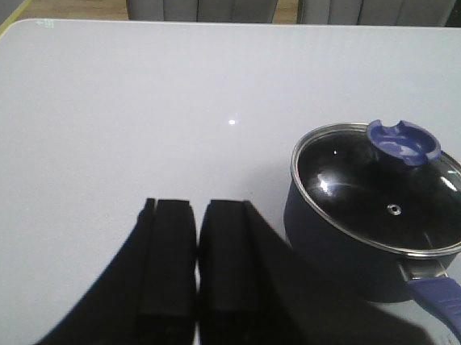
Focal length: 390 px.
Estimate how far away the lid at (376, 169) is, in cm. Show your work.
Physical size ≈ 11.2 cm
Edge pixels: (376, 121), (376, 246)
Size in the image = 246 - 121 = 125 px
Distance from the camera = focal length · physical size / size in the image = 390 · 11.2 / 125 = 34.9 cm
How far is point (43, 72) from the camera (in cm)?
66.8
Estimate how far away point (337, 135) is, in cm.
42.8
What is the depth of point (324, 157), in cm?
40.0
